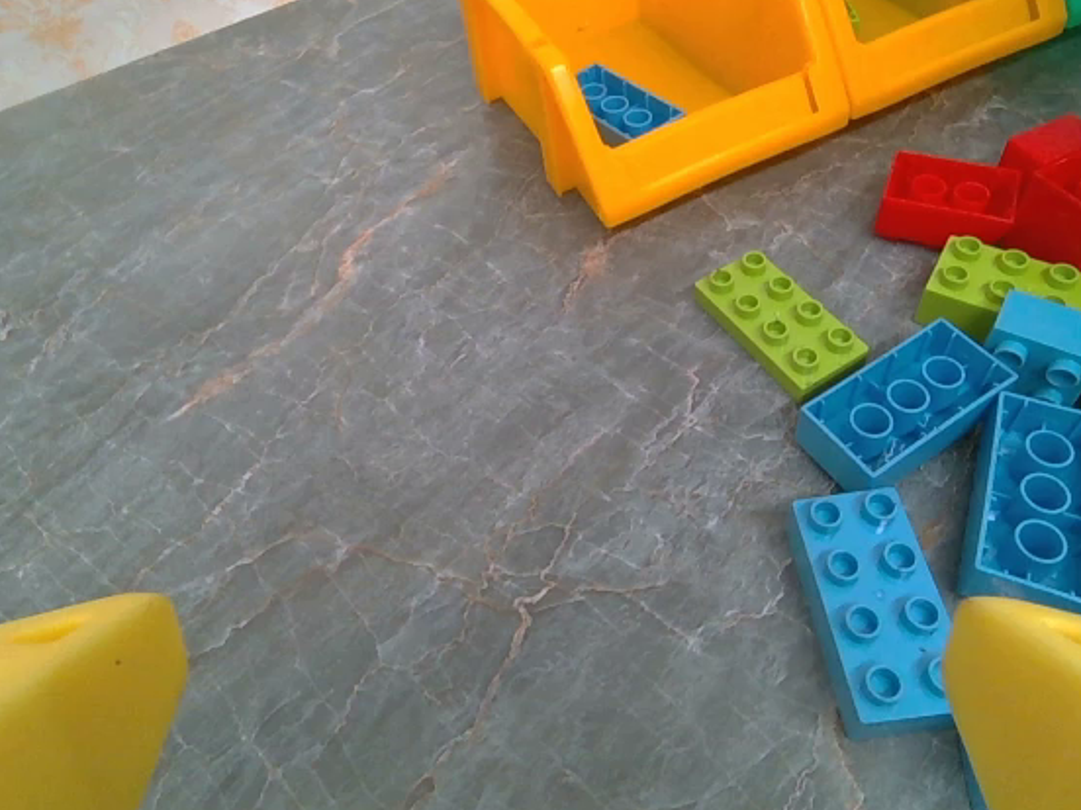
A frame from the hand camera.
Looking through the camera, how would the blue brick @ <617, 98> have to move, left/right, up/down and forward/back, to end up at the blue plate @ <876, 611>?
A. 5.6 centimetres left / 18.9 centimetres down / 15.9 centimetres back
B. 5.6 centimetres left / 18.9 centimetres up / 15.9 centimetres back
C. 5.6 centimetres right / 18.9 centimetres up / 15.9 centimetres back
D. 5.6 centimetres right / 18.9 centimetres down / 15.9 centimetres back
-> D
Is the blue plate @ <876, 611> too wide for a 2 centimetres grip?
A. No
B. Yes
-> B
